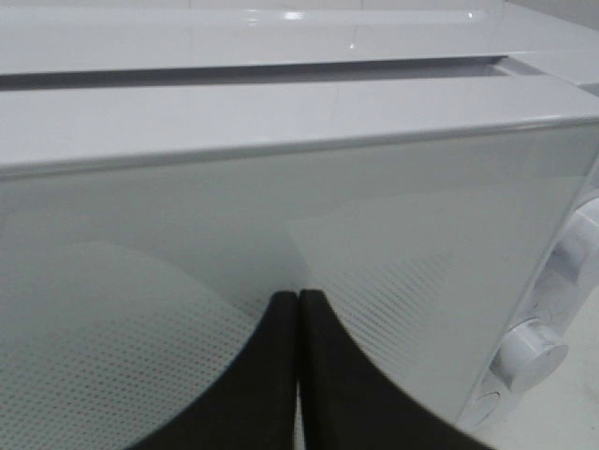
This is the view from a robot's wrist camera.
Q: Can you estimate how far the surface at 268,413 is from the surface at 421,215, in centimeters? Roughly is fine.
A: Estimated: 8 cm.
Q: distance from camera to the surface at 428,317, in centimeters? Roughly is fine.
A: I'd say 16 cm.
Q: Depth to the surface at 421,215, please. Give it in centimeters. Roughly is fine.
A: Looks like 13 cm.
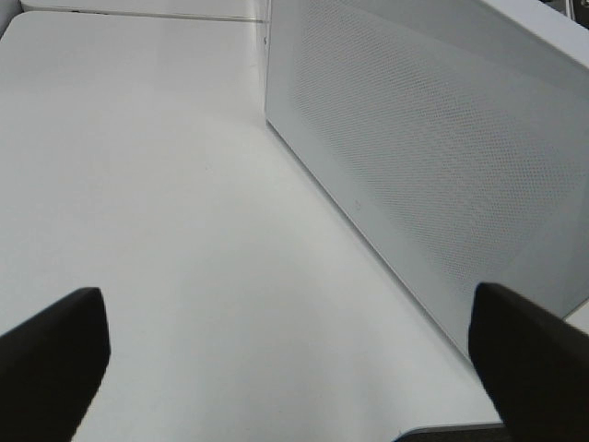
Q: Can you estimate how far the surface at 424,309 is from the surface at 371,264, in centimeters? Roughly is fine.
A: Estimated: 6 cm.
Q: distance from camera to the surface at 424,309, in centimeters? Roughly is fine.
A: I'd say 40 cm.
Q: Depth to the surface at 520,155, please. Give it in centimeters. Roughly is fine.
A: Looks like 25 cm.
